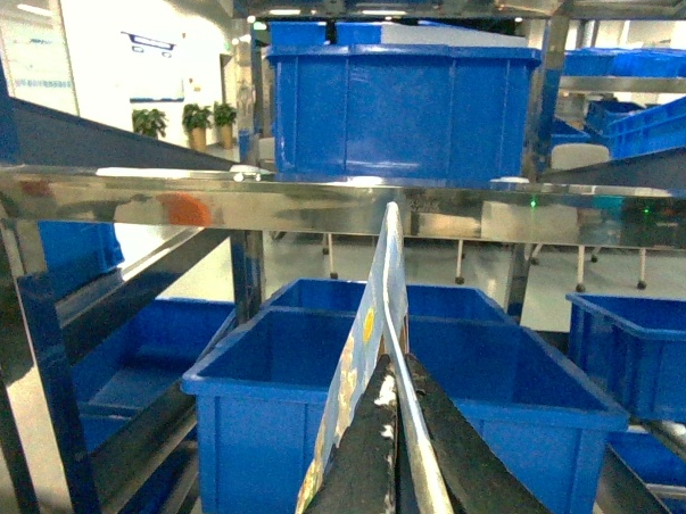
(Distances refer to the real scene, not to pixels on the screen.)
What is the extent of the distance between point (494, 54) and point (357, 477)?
2.011 ft

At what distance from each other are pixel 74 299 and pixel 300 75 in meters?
0.424

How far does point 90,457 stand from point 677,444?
908mm

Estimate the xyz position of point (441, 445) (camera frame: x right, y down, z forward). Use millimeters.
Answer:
(15, 29, 70)

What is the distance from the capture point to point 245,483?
51.6cm

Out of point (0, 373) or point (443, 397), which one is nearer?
point (443, 397)

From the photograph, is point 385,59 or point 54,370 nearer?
point 54,370

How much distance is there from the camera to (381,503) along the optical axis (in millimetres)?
61

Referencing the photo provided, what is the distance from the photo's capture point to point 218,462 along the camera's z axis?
51.5 centimetres

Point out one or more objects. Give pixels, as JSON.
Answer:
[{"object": "bag", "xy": [381, 292]}]

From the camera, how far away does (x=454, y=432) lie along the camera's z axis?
7.2cm

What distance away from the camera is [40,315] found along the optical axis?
1.385 feet

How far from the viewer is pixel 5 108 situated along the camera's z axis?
1.239 ft

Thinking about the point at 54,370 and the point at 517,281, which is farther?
the point at 517,281

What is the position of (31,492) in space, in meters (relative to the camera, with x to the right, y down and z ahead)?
(-0.334, 0.254, 0.493)

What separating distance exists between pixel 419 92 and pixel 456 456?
59.6 centimetres

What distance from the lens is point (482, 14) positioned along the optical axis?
2.986 ft

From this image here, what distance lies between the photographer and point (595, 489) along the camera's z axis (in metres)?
0.479
